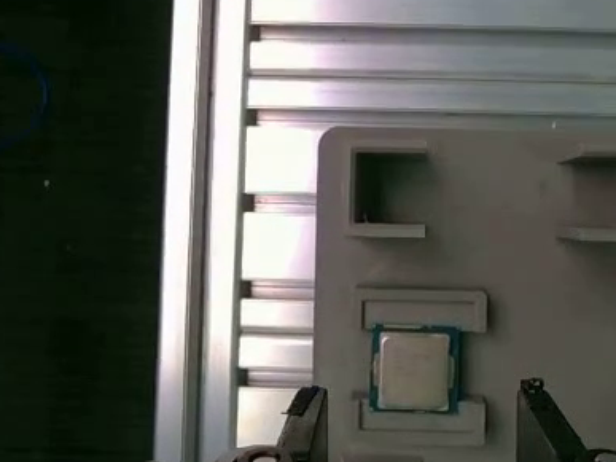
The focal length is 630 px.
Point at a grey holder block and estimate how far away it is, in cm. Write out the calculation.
Pixel: (459, 309)
Edge pixels: (356, 307), (485, 311)
Size in pixels = sqrt((485 - 356)^2 + (311 - 307)^2) = 129 px
Real size: about 5.5 cm
Distance from the camera = focal length * real size / size in pixels = 630 * 5.5 / 129 = 26.9 cm
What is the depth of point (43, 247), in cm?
115.1
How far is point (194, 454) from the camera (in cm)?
29.2
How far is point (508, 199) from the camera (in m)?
0.284
